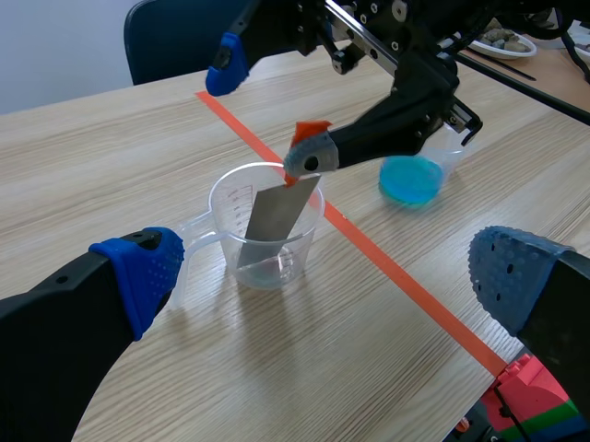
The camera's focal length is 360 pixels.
[INFO] the point at column 514, row 182 z distance from camera: 490 millimeters
[INFO] depth to the metal strip at column 277, row 213: 267 millimeters
[INFO] distance from camera to the point at column 395, row 180: 422 millimeters
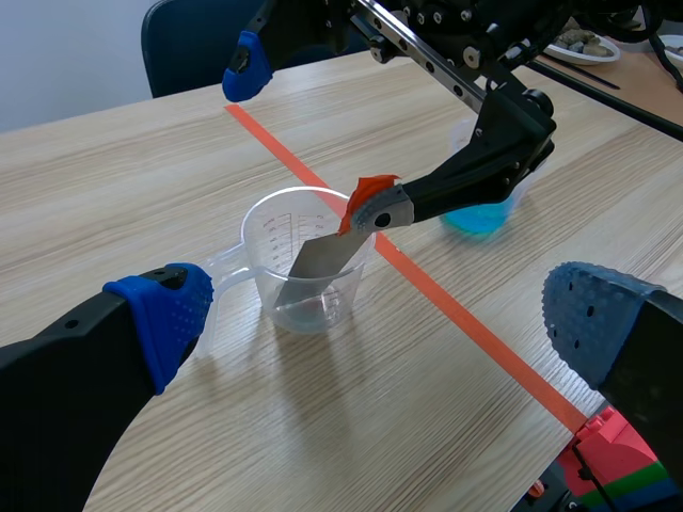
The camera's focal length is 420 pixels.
[INFO] the grey metal strip at column 320, row 256 z distance from camera: 258 millimeters
[INFO] depth to the point at column 316, row 150: 513 millimeters
[INFO] distance from camera to the point at column 332, row 329: 344 millimeters
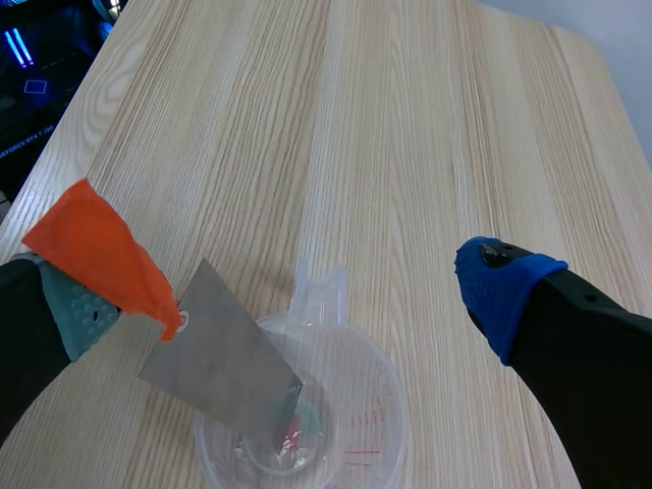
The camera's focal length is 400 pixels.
[INFO] the orange tag at column 103, row 255 z distance from camera: 93 millimeters
[INFO] depth to the point at column 382, row 64: 437 millimeters
[INFO] distance from camera to the point at column 492, row 50: 498 millimeters
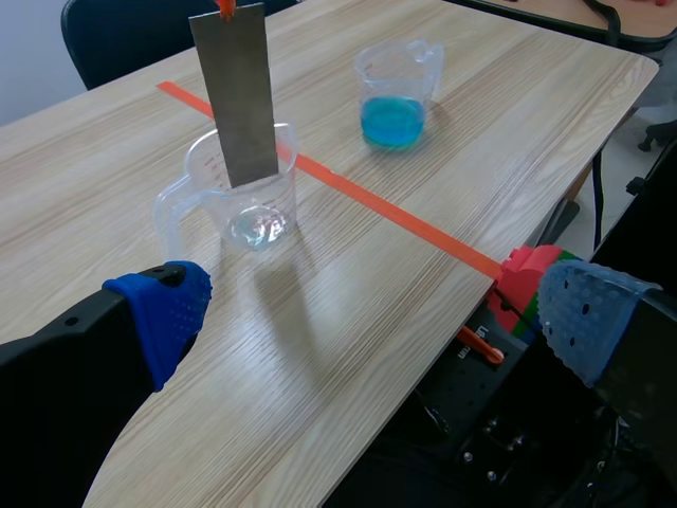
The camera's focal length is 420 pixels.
[INFO] the point at column 352, row 245 z distance from camera: 394 millimeters
[INFO] depth to the strip at column 240, row 95: 260 millimeters
[INFO] distance from camera to the point at column 386, row 50: 475 millimeters
